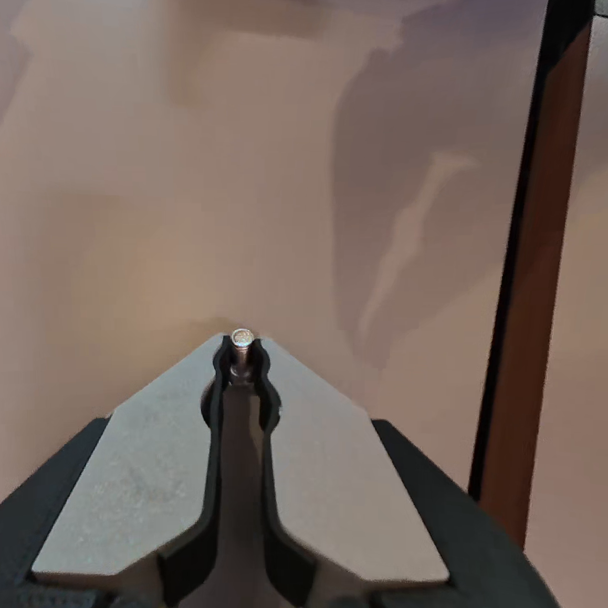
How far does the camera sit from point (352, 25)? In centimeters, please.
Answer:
roughly 23 cm
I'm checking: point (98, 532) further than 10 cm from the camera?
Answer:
no
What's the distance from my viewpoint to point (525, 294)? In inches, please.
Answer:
roughly 7 in
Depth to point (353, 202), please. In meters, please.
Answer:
roughly 0.19 m
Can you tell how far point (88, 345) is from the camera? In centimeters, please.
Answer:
roughly 15 cm
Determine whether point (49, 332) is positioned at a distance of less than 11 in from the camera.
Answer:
yes
